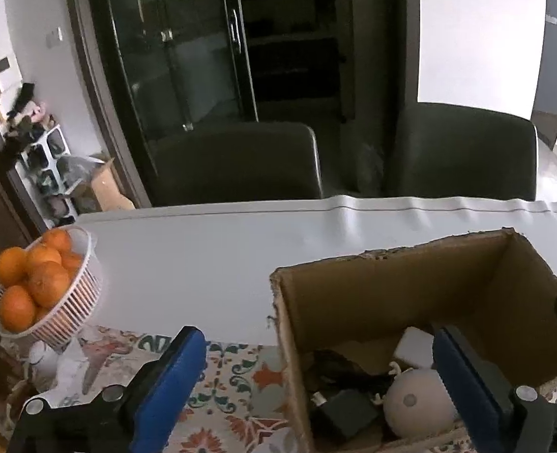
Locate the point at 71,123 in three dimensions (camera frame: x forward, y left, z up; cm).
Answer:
(143.3, 119.5, 59.4)

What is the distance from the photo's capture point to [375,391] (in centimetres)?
26.2

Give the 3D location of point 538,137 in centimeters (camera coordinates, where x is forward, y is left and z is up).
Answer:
(227.3, -259.4, 97.9)

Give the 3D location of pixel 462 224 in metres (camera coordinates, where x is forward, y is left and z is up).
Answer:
(0.465, -0.310, 0.007)

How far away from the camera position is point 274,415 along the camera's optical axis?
290 mm

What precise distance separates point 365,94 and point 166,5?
1069mm

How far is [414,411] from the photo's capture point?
217 millimetres

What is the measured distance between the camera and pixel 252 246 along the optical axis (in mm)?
503

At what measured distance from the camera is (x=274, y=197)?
0.62m

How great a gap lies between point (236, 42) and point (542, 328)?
4.657 feet

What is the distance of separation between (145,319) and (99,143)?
1.49m

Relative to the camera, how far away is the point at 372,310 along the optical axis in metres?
0.29

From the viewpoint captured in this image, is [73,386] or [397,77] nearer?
[73,386]

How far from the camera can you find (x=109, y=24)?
1161mm

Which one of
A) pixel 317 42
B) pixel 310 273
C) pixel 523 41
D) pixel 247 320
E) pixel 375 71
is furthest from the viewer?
pixel 317 42

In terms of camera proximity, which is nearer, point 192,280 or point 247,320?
point 247,320

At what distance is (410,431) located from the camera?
21.4 cm

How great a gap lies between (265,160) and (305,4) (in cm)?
246.1

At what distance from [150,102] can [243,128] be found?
3.800 feet

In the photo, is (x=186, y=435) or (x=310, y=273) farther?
(x=186, y=435)

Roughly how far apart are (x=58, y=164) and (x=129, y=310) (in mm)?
1529

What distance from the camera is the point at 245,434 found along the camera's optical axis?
27.7 cm

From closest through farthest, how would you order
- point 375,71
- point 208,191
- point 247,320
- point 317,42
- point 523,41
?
point 247,320, point 208,191, point 523,41, point 375,71, point 317,42
